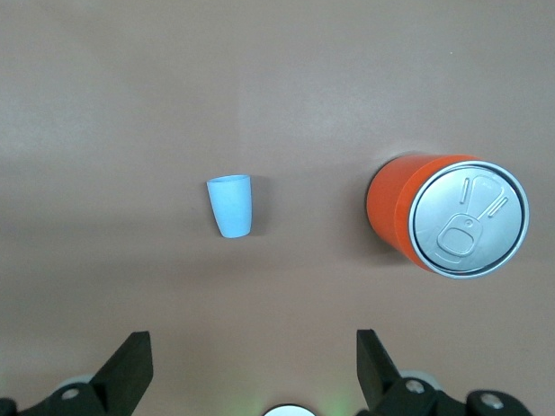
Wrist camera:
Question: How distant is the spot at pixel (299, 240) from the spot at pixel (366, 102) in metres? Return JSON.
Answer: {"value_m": 0.290}

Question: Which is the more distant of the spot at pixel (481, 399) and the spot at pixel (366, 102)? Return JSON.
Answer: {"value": "spot at pixel (366, 102)"}

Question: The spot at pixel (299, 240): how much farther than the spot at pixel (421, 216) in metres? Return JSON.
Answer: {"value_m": 0.218}

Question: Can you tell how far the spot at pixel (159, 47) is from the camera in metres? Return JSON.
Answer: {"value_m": 0.634}

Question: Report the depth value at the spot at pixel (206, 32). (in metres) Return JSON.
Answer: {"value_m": 0.628}

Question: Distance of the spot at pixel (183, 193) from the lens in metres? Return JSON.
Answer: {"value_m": 0.679}

